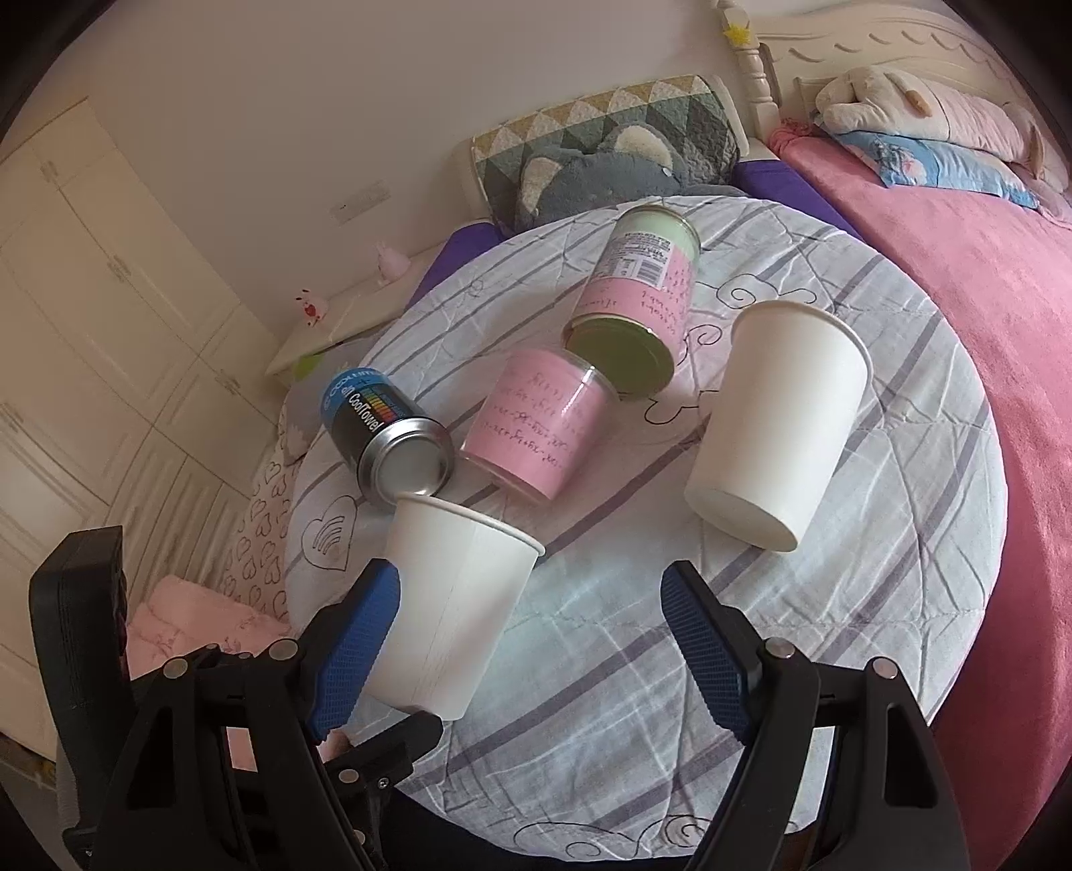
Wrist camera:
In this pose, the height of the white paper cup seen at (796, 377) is 7 centimetres.
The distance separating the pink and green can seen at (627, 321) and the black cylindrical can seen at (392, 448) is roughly 15 centimetres.
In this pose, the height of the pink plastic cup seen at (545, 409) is 6 centimetres.
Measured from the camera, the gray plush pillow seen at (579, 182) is 76 centimetres away.
